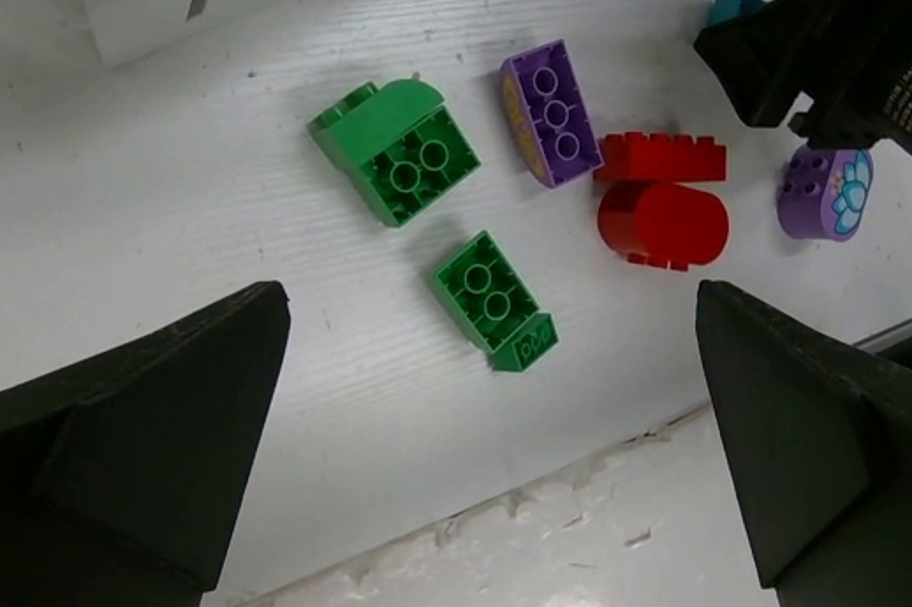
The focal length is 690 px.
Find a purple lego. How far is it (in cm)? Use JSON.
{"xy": [541, 97], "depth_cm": 32.4}
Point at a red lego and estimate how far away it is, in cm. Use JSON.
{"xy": [636, 157], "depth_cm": 33.5}
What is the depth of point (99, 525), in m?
0.09
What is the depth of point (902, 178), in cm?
48.5
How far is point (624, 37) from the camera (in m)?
0.37
